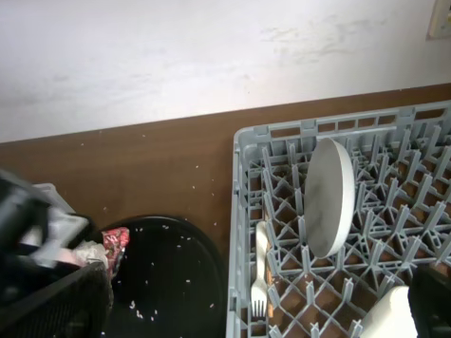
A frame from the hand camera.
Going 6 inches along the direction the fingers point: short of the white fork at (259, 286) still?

yes

